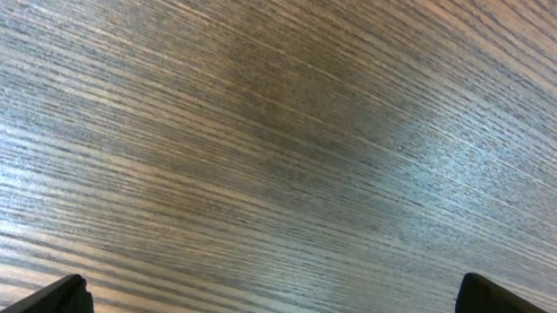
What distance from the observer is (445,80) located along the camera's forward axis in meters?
0.131

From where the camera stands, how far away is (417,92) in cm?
13.0

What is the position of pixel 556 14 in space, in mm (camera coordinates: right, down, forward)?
(98, -50, 131)

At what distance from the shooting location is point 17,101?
0.338 feet

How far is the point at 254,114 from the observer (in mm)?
120

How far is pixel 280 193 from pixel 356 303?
67 millimetres

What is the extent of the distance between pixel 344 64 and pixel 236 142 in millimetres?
44

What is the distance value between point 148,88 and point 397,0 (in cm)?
8.2

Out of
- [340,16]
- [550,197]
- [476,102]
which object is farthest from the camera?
[550,197]

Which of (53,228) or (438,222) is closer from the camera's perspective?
(53,228)

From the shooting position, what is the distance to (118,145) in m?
0.114

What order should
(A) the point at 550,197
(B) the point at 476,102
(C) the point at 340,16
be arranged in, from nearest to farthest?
1. (C) the point at 340,16
2. (B) the point at 476,102
3. (A) the point at 550,197

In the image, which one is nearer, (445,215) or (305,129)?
(305,129)

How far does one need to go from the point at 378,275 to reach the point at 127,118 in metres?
0.118

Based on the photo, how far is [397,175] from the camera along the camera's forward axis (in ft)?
0.462

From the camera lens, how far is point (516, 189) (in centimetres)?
15.6

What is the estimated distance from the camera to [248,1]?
0.353ft

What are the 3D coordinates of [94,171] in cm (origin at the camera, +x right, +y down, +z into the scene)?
(-5.8, 0.5, 11.5)

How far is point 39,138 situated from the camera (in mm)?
108

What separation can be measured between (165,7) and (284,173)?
6.4cm

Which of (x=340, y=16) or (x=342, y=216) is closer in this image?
(x=340, y=16)

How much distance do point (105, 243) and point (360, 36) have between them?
0.360ft

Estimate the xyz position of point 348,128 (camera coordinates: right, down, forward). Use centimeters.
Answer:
(2.4, -1.0, 12.9)
